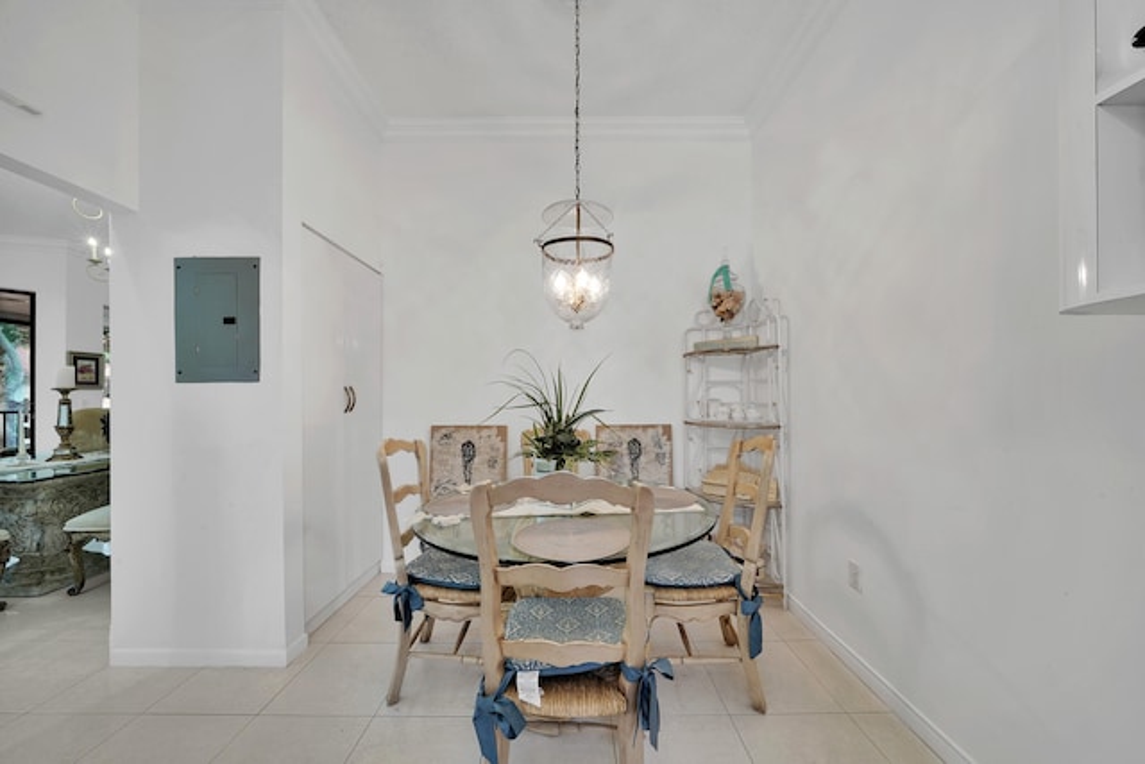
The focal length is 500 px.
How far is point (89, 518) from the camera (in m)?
2.961
